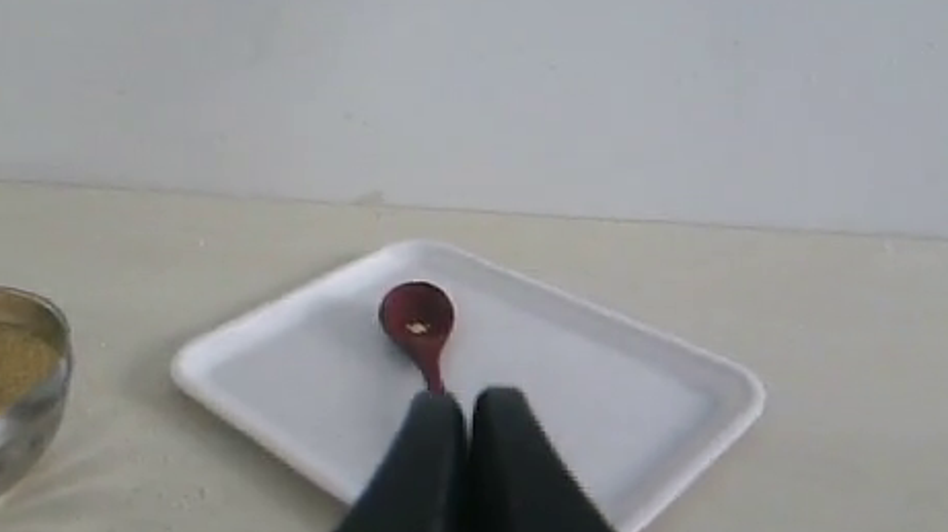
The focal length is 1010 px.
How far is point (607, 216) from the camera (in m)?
0.694
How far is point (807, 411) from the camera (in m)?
0.496
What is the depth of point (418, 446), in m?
0.099
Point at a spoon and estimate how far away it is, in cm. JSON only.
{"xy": [418, 315], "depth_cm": 56.8}
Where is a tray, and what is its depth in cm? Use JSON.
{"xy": [636, 407], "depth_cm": 50.1}
